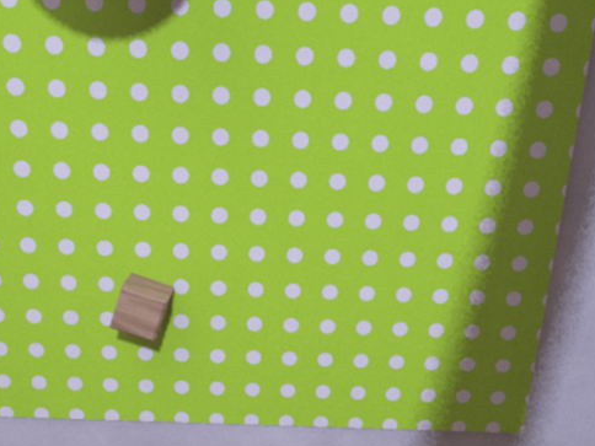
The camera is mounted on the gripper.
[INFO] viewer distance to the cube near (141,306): 314 millimetres
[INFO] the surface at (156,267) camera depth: 335 millimetres
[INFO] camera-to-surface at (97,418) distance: 355 millimetres
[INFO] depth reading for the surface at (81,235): 330 millimetres
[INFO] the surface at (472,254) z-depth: 341 millimetres
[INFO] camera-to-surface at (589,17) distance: 315 millimetres
